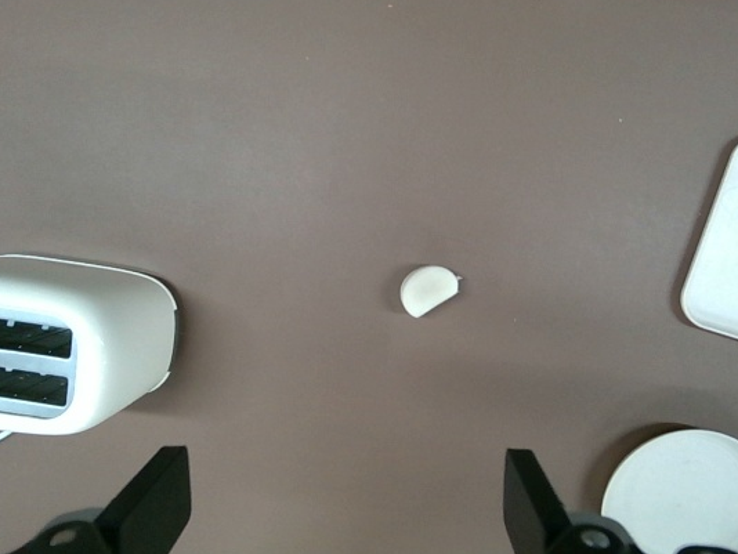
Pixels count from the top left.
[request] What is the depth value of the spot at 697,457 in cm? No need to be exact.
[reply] 60 centimeters
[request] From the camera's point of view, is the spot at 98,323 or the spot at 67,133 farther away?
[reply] The spot at 67,133
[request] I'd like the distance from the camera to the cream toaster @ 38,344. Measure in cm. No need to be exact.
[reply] 48 centimeters
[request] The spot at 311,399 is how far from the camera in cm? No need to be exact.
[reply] 61 centimeters
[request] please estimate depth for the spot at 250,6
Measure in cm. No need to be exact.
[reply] 57 centimeters
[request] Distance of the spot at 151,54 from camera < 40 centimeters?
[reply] No
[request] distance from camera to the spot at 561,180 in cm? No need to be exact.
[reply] 58 centimeters
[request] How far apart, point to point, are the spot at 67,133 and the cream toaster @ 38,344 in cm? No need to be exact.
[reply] 25 centimeters
